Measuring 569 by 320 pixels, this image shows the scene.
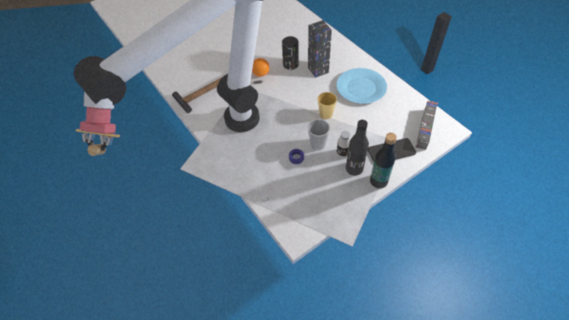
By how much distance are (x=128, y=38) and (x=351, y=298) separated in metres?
1.601

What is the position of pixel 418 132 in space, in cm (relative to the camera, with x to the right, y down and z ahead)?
(47.0, -9.5, 143.9)

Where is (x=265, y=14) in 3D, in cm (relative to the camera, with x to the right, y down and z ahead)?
(-8.7, -66.9, 188.9)

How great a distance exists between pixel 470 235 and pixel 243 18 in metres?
1.689

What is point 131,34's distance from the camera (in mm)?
1841

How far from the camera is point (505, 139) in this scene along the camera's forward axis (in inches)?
99.82

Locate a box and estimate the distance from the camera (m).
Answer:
[318, 48], 1.522 m

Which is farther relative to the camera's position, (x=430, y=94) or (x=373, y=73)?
(x=430, y=94)

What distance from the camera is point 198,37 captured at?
5.940ft

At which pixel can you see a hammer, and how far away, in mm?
(193, 95), 1573 mm

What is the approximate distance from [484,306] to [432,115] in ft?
3.593

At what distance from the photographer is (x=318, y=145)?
1395mm

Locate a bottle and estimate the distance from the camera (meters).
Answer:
(357, 149), 1.247 meters

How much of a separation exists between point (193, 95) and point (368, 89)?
672mm

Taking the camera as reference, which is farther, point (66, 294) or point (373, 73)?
point (66, 294)

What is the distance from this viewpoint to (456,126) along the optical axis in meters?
1.466

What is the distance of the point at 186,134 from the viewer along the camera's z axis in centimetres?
265.2

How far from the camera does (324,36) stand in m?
1.487

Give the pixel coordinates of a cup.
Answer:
[326,100]

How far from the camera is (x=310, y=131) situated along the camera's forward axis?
1404 millimetres
